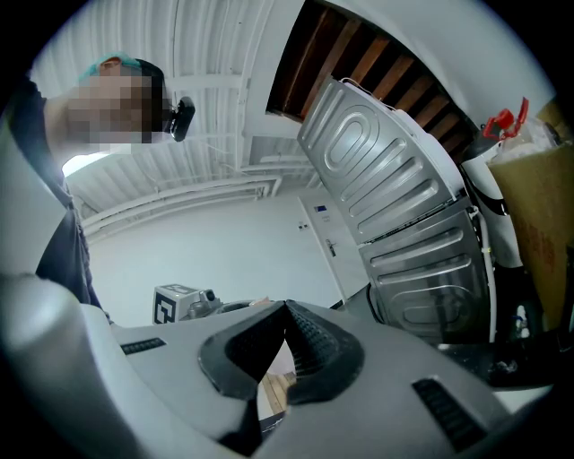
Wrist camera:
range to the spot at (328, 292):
205.2 centimetres.
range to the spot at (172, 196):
151.6 centimetres.
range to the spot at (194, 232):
175.1 centimetres.
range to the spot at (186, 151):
133.2 centimetres.
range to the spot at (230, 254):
182.1 centimetres.
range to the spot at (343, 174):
62.6 centimetres.
